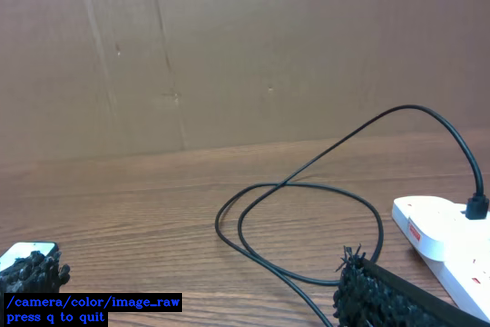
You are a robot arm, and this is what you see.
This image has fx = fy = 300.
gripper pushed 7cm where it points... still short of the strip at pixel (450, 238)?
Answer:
yes
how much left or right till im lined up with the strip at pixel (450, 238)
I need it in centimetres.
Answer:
It comes to 21.8cm to the right.
